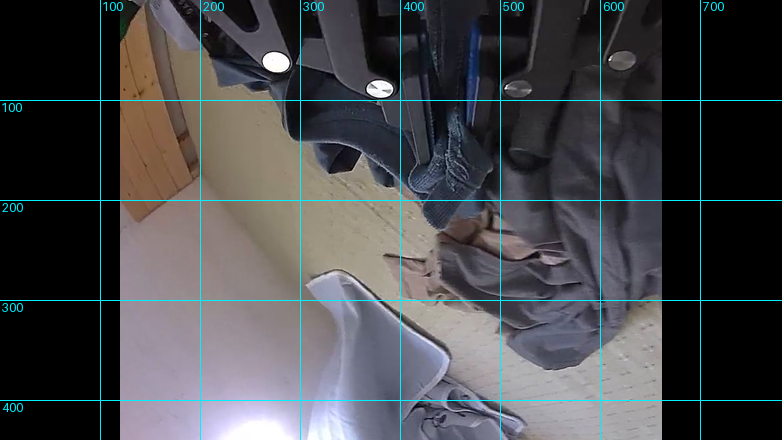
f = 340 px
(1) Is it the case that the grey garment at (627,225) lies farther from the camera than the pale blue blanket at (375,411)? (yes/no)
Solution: No
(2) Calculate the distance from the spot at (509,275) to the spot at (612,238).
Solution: 15.2 centimetres
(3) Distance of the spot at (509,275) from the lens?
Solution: 31.4 centimetres
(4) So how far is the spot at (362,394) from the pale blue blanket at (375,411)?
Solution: 6.7 centimetres
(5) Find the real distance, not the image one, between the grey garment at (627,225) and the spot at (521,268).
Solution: 14.7 centimetres
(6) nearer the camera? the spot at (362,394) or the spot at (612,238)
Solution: The spot at (612,238)
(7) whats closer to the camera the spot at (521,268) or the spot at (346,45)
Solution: The spot at (346,45)
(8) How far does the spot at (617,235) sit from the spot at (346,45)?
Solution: 18.0 centimetres
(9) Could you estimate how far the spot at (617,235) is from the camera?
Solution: 16.6 centimetres
